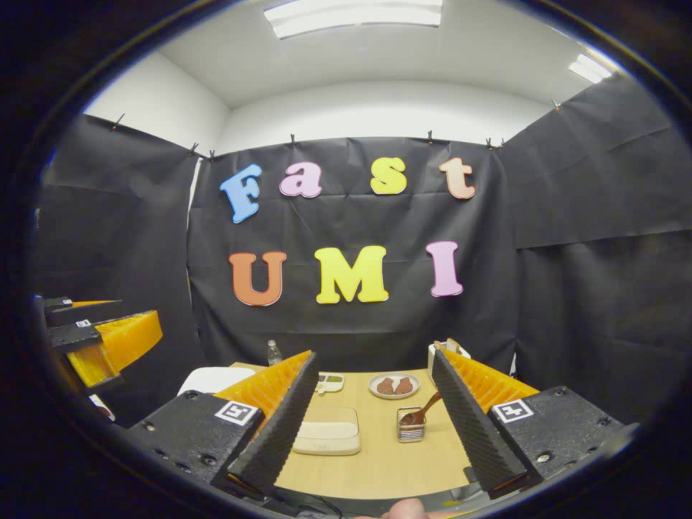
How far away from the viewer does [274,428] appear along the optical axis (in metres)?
0.063

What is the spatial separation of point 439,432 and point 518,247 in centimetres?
112.4

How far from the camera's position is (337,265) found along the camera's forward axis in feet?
3.810

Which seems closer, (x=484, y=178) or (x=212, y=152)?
(x=484, y=178)

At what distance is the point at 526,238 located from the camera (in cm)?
95.8

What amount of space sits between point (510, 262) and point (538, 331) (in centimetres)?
45.6

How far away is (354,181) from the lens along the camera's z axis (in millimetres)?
1220

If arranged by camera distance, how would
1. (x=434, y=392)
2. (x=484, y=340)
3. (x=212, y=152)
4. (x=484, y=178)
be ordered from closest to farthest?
(x=434, y=392) → (x=484, y=340) → (x=484, y=178) → (x=212, y=152)

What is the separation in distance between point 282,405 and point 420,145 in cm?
154.5

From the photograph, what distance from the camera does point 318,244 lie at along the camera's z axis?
3.859 ft

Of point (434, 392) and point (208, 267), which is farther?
point (208, 267)

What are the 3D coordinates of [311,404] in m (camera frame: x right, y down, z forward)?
(-0.142, 0.596, 0.683)

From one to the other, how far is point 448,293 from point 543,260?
21.57 inches

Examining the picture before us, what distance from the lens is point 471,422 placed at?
63 millimetres

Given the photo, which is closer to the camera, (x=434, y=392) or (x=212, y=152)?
(x=434, y=392)

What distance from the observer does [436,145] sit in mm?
1235

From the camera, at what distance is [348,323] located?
43.51 inches

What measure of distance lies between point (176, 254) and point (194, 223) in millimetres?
225

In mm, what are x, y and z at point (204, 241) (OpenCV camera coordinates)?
(-789, -118, 1105)

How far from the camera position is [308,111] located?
144.1 cm

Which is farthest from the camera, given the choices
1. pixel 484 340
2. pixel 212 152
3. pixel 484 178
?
pixel 212 152

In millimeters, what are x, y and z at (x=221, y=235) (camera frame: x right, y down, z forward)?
(-691, -153, 1142)

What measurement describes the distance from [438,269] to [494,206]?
568 millimetres
